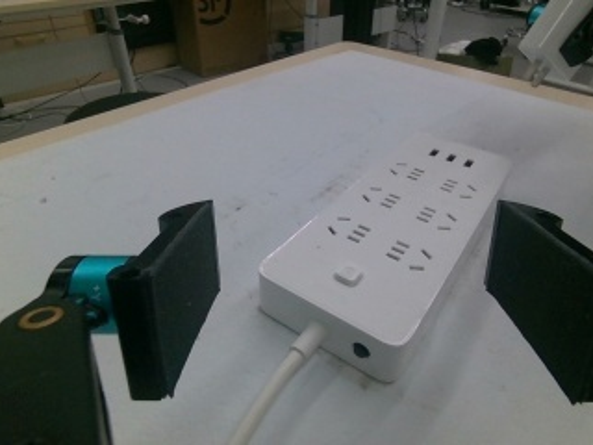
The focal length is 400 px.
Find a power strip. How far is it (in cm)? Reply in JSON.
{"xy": [358, 275], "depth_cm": 20.7}
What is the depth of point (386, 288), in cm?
20.4
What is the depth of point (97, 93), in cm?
207.3
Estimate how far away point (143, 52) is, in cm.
238.2
